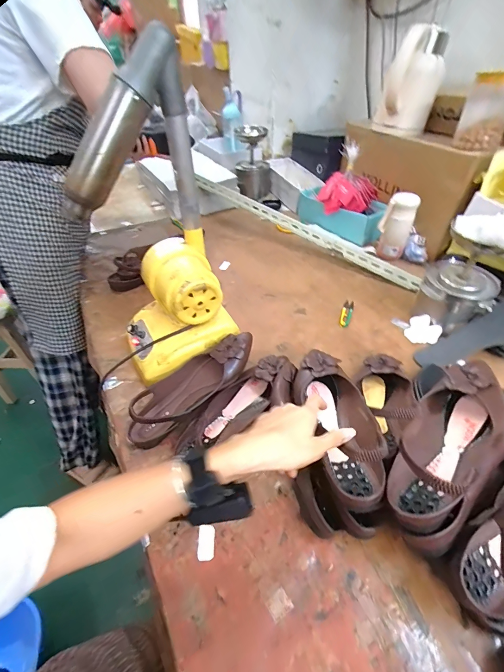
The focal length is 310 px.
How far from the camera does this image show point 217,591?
378 millimetres

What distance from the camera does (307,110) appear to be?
126.9cm

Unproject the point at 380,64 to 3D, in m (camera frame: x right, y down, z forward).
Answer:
(0.451, -0.952, 1.086)

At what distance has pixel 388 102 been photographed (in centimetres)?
82.5

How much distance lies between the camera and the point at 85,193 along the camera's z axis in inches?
18.04

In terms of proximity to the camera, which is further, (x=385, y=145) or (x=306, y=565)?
(x=385, y=145)

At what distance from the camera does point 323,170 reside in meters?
1.116

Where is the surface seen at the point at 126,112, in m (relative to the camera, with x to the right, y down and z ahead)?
(-0.172, -0.306, 0.424)

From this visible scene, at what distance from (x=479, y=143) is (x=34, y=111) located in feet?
3.270

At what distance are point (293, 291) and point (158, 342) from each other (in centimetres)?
41.2

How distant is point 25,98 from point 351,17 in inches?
45.10

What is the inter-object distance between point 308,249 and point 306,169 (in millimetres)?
478

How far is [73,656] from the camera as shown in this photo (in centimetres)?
40.1

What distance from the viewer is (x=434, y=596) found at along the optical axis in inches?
14.53

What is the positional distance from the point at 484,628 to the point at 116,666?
1.437 ft

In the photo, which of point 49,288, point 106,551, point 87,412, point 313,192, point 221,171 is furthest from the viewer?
point 221,171

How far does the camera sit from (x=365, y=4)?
102.7 cm

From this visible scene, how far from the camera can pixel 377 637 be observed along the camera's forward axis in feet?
1.130

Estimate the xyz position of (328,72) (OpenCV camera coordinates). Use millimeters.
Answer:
(297, -1022, 1198)

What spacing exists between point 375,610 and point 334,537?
3.19 inches

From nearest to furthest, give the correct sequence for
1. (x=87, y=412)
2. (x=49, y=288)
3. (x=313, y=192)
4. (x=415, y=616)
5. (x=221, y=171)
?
1. (x=415, y=616)
2. (x=49, y=288)
3. (x=87, y=412)
4. (x=313, y=192)
5. (x=221, y=171)

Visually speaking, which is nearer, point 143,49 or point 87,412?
point 143,49

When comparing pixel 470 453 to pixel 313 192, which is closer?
pixel 470 453
